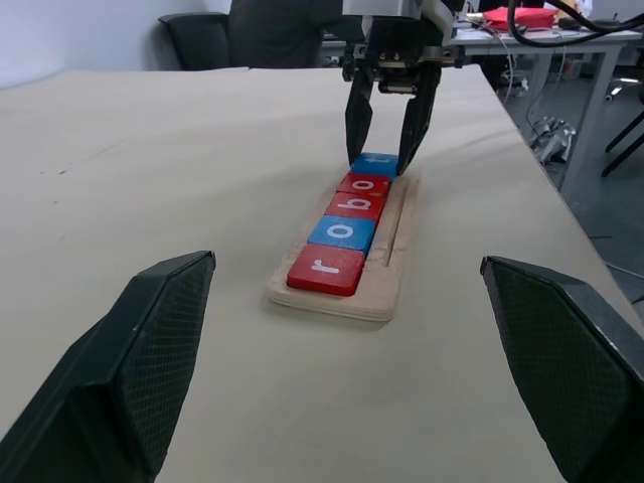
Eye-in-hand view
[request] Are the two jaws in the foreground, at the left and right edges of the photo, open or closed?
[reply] Open
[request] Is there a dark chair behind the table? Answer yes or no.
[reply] Yes
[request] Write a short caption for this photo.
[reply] Robot grippers and letter tiles on a table
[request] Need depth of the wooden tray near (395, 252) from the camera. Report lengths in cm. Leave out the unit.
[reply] 21.3
